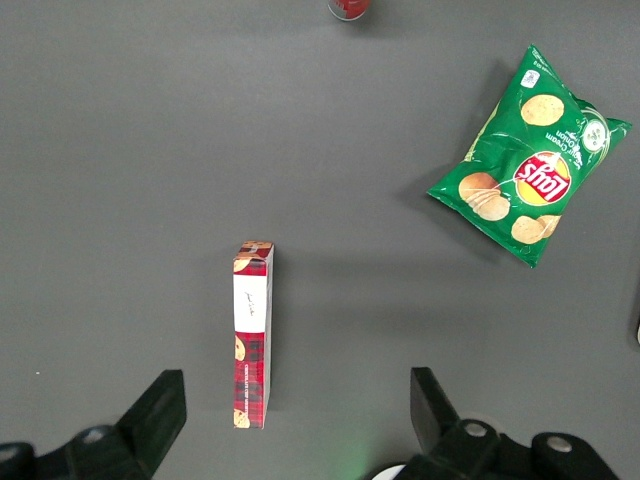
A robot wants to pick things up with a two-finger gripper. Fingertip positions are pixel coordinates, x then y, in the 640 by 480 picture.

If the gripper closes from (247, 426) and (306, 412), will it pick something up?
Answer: No

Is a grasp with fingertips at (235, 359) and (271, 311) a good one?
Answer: No

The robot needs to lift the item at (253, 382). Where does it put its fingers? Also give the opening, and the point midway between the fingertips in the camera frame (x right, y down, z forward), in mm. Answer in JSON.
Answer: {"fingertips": [[232, 334], [275, 337]], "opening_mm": 57, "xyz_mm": [-91, 120, 512]}

